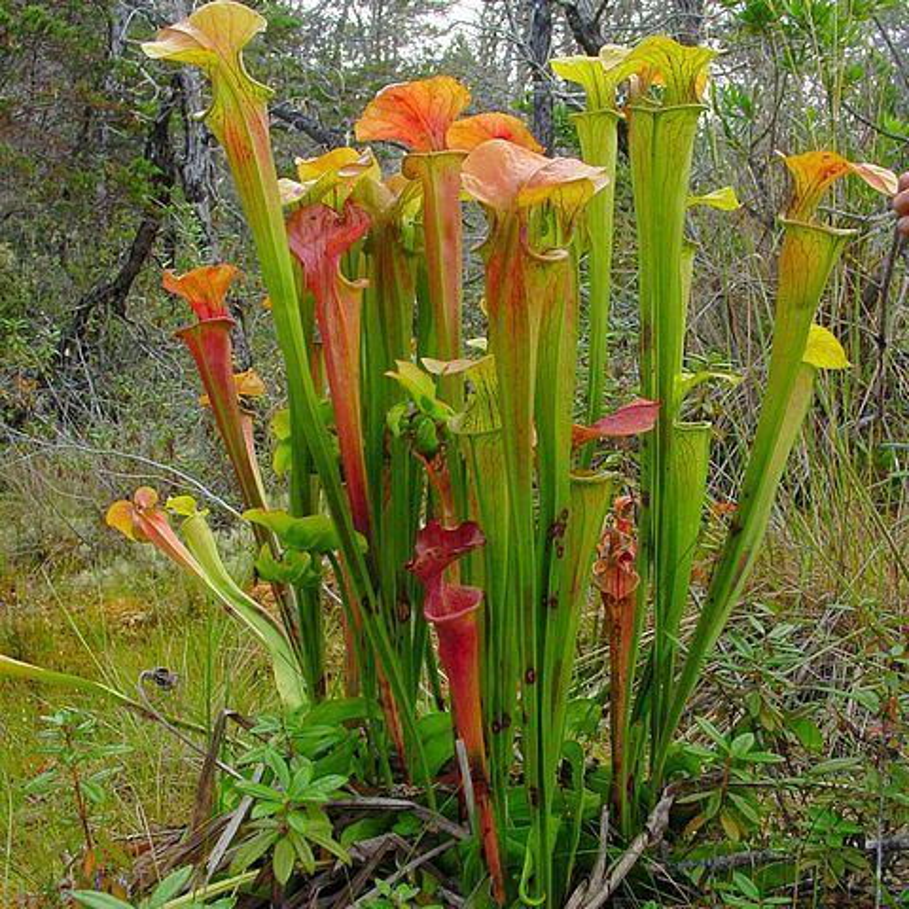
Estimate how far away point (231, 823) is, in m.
0.767
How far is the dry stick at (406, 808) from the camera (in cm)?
76.7
